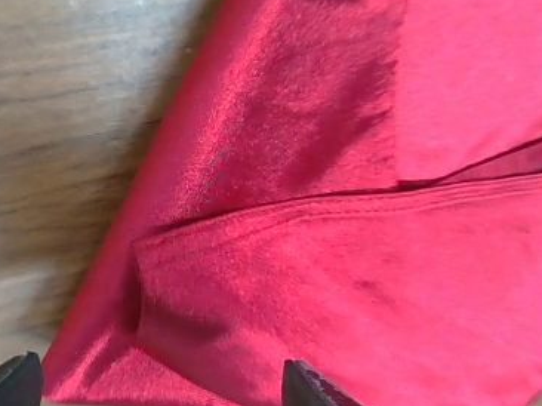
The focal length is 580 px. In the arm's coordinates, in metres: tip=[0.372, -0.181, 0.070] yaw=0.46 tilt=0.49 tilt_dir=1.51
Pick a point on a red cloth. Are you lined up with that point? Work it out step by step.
Red cloth: at (394, 188)
Where the gripper would land: (138, 318)
Error right in the picture ≈ 0.100 m
Error up in the picture ≈ 0.026 m
Picture right, in the arm's axes = (cos(yaw), sin(yaw)) = (cos(0.46), sin(0.46)) = (0.896, 0.444)
Picture up, in the arm's axes = (-sin(yaw), cos(yaw)) = (-0.444, 0.896)
Move = error right * picture right + error up * picture up = 0.100 * (0.896, 0.444) + 0.026 * (-0.444, 0.896) = (0.078, 0.068) m
Target = tip + move = (0.372, -0.181) + (0.078, 0.068) = (0.450, -0.113) m
Length of the move = sqrt(0.078^2 + 0.068^2) = 0.103 m
Lined up (within 0.02 m)? 0.103 >= 0.02, so no
